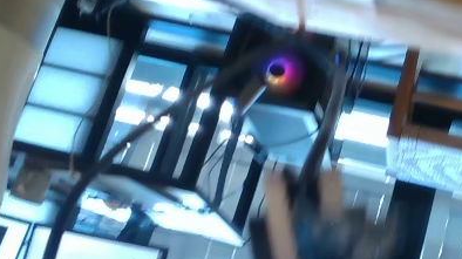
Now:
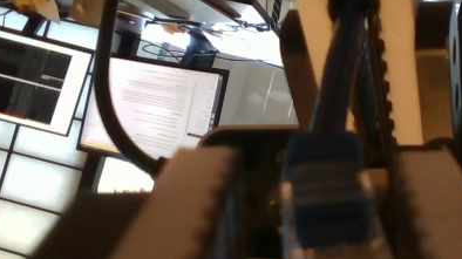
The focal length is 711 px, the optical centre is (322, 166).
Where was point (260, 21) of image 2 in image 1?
[202, 206]
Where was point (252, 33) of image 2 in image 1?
[194, 214]
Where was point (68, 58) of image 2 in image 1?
[4, 229]
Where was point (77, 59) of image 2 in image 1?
[13, 230]
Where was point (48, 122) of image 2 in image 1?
out of view
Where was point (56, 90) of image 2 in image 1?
out of view
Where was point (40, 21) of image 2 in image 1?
out of view
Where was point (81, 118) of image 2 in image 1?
out of view
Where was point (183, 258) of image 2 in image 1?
on the gripper
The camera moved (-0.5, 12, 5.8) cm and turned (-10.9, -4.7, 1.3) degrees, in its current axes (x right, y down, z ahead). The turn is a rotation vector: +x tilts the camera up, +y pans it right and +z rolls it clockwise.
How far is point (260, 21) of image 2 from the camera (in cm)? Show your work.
Match in image 1: (202, 206)
Lens distortion: small
Without the rotation = (202, 206) rotated by (10.9, 4.7, -1.3) degrees = (260, 72)
Disparity in y = 72 - 21 = 51 px
Pixels from centre = 72 - 166 = -94 px
Depth = (focal length × move down - pixels from centre × move ahead) / disparity = (711 × 12 - (-94) × 5.8) / 51 = (8532 - (-545.2)) / 51 = 9077.2 / 51 = 178.0 cm
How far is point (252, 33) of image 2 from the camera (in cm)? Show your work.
Match in image 1: (194, 214)
Lens distortion: small
Without the rotation = (194, 214) rotated by (10.9, 4.7, -1.3) degrees = (253, 81)
Disparity in y = 81 - 33 = 48 px
Pixels from centre = 81 - 166 = -85 px
Depth = (focal length × move down - pixels from centre × move ahead) / disparity = (711 × 12 - (-85) × 5.8) / 48 = (8532 - (-493)) / 48 = 9025 / 48 = 188.0 cm
